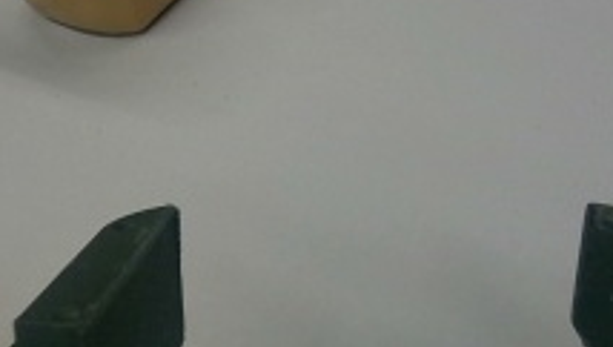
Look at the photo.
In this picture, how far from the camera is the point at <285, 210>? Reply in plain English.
The distance from the camera to the point at <285, 210> is 19.1 cm.
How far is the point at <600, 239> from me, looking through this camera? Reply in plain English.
The distance between the lens and the point at <600, 239> is 9.3 cm.
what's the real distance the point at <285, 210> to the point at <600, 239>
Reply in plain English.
The estimated distance from the point at <600, 239> to the point at <285, 210> is 11.0 cm.
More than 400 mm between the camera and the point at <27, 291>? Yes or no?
no
